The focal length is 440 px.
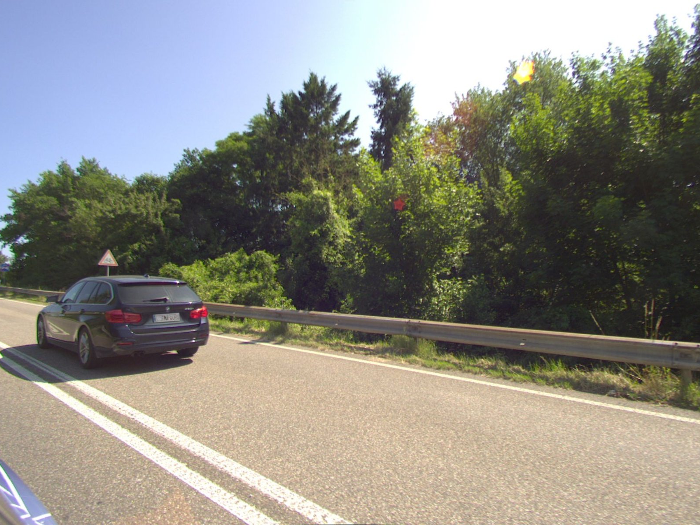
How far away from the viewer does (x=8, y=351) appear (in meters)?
8.65

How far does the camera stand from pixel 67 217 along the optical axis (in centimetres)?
3758

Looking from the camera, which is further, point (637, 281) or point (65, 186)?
point (65, 186)

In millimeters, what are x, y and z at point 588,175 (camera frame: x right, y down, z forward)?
(6269, -2228, 11401)

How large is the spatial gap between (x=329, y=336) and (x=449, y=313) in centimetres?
457

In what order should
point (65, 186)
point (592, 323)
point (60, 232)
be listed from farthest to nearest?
point (65, 186) > point (60, 232) > point (592, 323)

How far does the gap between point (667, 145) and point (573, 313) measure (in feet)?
14.5

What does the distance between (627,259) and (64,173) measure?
166 ft

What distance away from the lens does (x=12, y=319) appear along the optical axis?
16048 millimetres

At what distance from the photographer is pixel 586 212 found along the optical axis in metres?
12.2

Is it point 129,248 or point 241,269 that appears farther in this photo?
point 129,248

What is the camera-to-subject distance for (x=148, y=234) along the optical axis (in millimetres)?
32813

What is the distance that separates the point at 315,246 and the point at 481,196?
360 inches

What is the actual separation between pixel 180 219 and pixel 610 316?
34.2 meters

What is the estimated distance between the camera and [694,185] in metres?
9.97

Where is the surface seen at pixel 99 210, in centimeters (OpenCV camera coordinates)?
(-1892, -382, 3317)

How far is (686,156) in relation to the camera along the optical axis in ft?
30.6

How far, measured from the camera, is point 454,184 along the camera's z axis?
1283cm

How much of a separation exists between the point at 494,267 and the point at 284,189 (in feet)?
78.5

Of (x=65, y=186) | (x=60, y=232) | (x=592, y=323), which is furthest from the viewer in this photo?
(x=65, y=186)

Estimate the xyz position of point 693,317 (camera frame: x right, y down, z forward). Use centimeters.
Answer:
(776, 121, 981)

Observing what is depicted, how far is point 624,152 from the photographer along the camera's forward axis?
10864 millimetres

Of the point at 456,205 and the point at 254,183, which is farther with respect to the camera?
the point at 254,183
